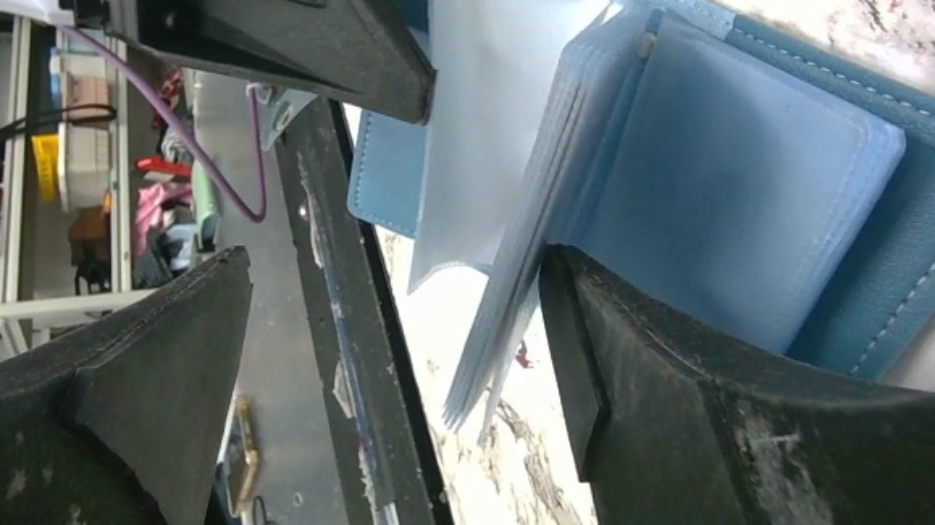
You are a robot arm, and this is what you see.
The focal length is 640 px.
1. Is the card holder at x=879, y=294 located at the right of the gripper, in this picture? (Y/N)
Y
